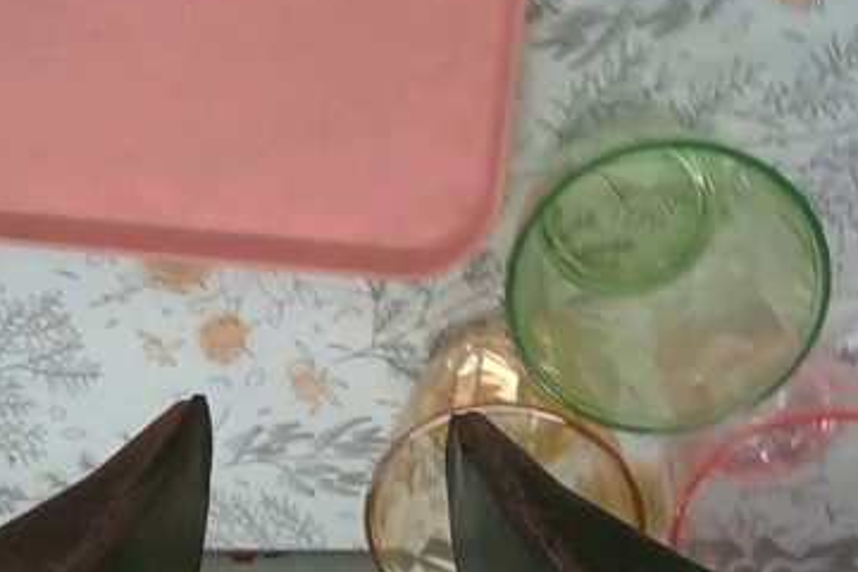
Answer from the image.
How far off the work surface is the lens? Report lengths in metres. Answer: 0.332
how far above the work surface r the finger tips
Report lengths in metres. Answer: 0.202
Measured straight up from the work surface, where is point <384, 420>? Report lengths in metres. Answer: 0.000
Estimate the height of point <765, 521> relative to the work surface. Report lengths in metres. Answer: 0.089
